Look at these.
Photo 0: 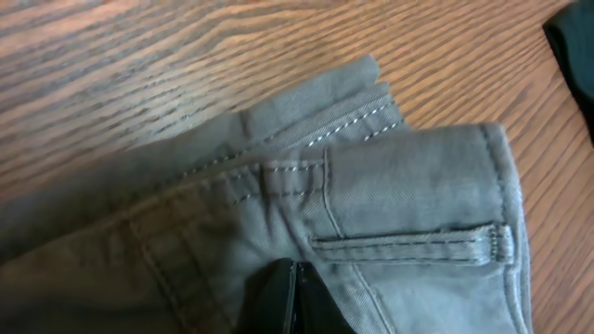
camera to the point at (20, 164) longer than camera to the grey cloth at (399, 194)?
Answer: No
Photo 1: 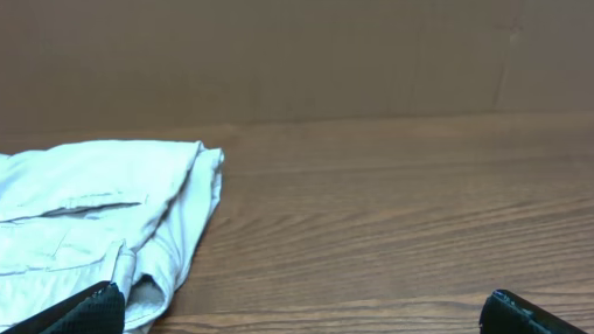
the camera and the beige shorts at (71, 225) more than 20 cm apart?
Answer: Yes
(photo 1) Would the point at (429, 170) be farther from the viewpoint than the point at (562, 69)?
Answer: No
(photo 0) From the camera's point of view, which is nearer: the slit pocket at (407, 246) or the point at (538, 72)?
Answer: The slit pocket at (407, 246)
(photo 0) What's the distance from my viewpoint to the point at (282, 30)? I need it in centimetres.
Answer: 11.0 cm
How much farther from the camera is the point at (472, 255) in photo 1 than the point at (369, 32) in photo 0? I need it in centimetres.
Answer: 21.6 cm
